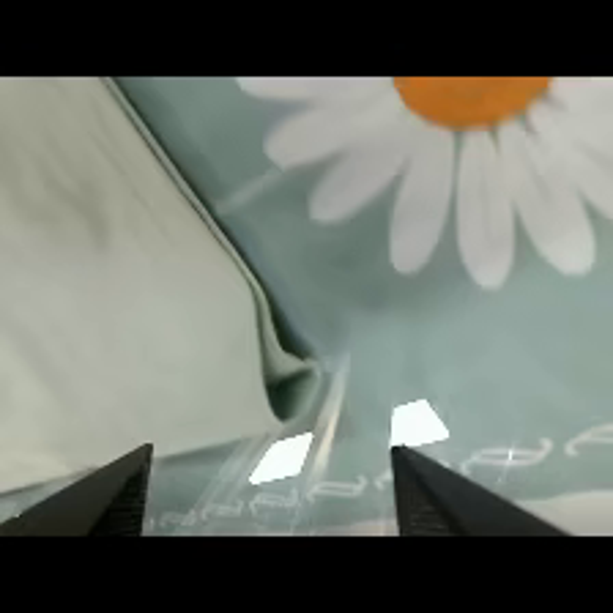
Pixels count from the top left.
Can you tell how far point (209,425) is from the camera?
~28.7 cm

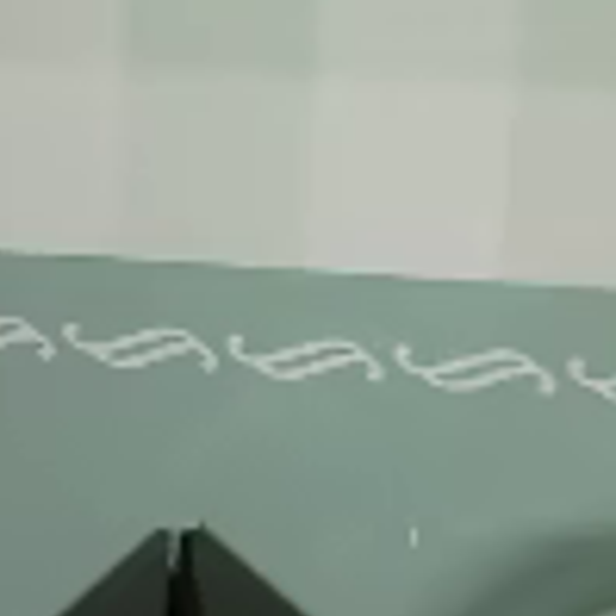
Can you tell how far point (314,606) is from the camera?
~33.1 cm

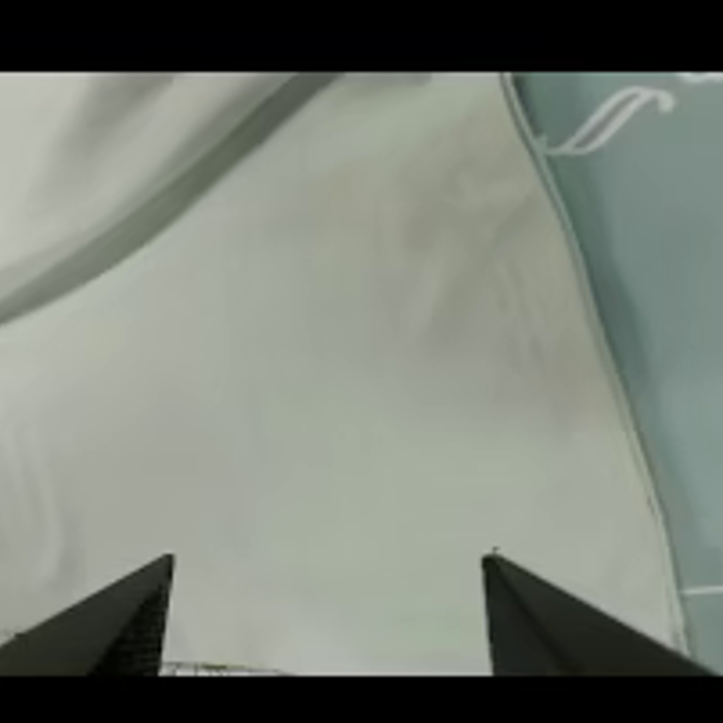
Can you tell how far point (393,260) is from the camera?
~25.2 cm

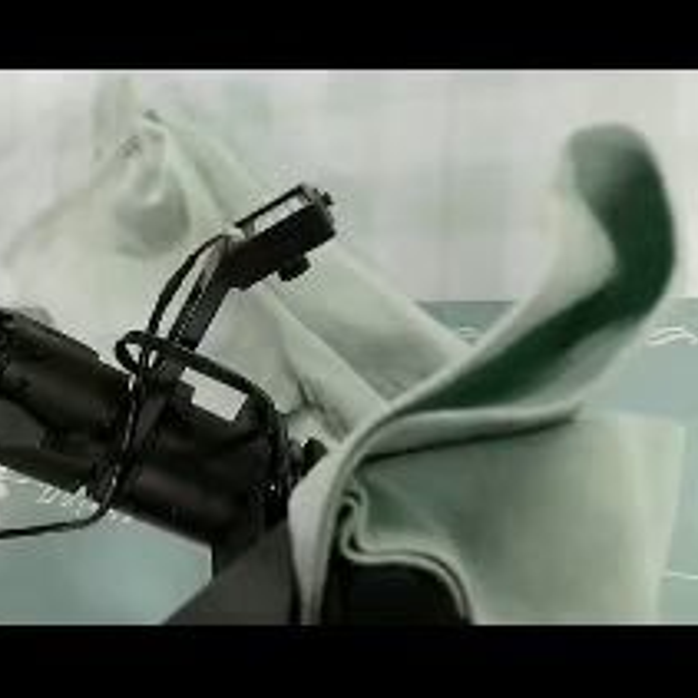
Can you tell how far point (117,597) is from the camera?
~51.9 cm

